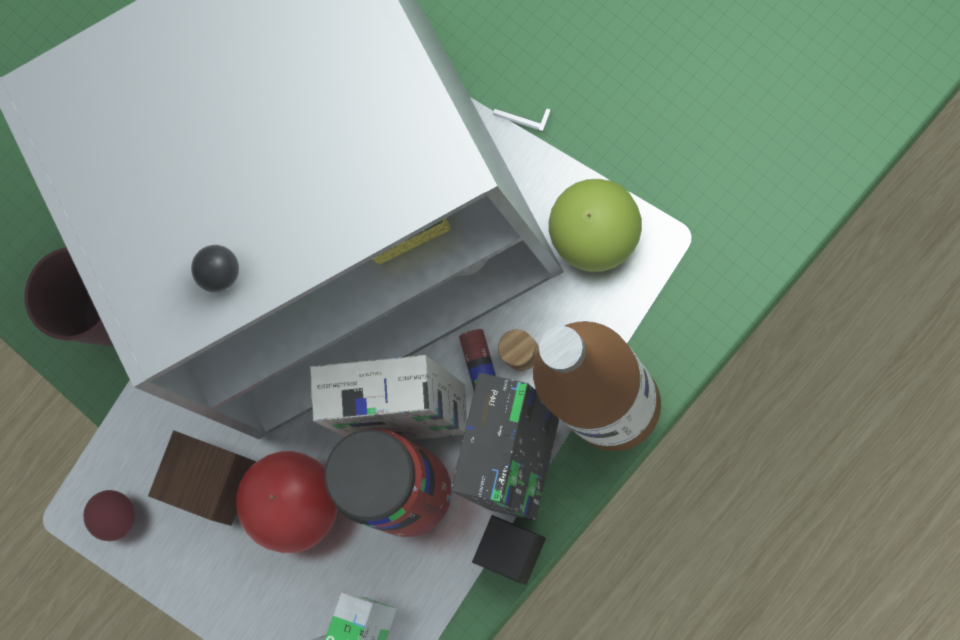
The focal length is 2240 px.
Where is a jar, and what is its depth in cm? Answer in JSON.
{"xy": [387, 483], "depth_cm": 170.3}
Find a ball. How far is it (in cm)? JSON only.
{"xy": [215, 268], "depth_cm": 154.2}
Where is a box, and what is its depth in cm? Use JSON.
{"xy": [505, 448], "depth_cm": 166.8}
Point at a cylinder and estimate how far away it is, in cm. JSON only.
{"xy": [518, 349], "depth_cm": 182.2}
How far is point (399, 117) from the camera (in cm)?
157.1
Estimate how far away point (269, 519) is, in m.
1.790
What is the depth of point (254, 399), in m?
1.876
